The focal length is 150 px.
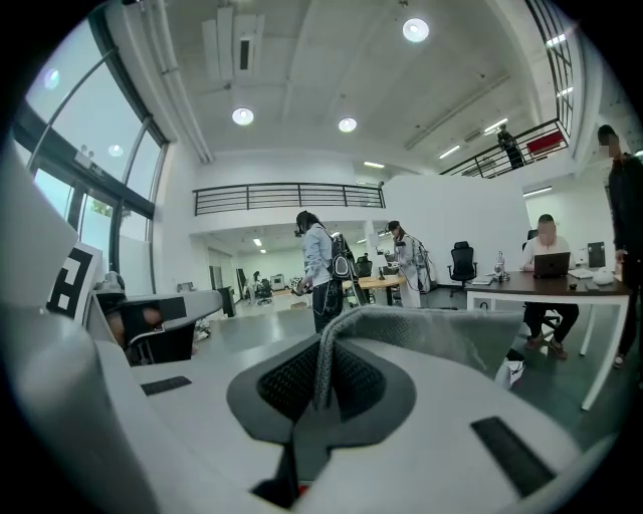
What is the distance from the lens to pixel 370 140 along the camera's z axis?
474.4cm

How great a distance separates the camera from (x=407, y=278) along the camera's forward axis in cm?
204.9

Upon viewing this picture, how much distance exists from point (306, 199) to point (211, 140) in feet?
11.484

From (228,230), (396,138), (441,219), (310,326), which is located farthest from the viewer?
(396,138)

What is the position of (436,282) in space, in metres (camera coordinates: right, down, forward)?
(3.038, 0.624, 3.612)

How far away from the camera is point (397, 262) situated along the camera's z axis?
211.3 centimetres

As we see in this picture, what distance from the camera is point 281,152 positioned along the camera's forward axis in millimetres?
4130

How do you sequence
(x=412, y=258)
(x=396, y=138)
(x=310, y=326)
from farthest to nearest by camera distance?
1. (x=396, y=138)
2. (x=310, y=326)
3. (x=412, y=258)

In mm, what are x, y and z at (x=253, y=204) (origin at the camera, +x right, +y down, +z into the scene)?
(-2004, -1555, 3894)

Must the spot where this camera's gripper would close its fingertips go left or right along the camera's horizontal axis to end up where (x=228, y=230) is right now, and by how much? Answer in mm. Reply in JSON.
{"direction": "left", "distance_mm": 2620}

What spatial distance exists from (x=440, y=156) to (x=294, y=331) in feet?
27.823

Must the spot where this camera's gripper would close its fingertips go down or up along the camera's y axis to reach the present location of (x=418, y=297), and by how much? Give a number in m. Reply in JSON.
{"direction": "down", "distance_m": 0.514}

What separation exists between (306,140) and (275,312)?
535.3cm

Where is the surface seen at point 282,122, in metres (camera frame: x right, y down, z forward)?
(-1.317, -4.244, 3.688)

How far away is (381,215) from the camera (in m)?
4.832

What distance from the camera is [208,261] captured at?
4.268 meters

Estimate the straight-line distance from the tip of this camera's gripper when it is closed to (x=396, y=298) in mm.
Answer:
3414

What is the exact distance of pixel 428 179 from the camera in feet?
10.687

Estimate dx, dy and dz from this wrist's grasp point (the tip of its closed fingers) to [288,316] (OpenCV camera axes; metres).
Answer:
(-0.852, 1.288, 3.304)

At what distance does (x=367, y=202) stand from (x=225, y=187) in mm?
4416

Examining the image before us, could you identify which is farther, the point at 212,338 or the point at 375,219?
the point at 375,219

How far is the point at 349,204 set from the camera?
4764 mm

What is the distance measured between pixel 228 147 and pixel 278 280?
478.0cm

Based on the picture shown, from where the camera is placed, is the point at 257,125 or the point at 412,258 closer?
the point at 412,258

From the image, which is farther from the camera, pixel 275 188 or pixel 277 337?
pixel 275 188

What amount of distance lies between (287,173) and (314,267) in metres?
4.157

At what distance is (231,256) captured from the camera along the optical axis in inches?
210.54
